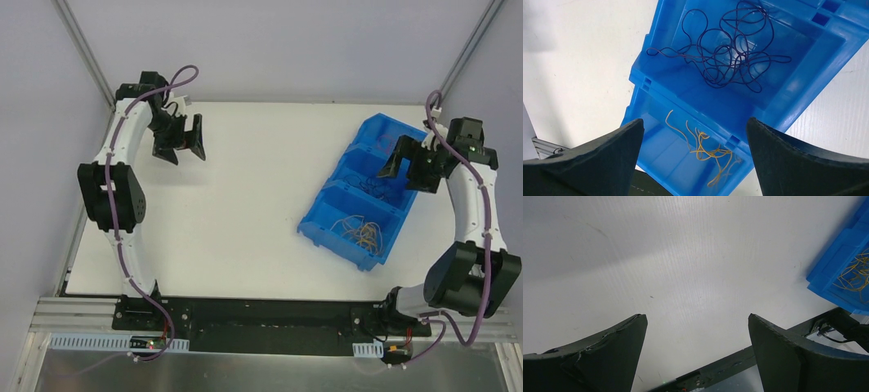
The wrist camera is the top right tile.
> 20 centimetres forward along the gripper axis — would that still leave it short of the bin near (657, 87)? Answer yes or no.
no
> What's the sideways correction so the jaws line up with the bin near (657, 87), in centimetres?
left: 5.1 centimetres
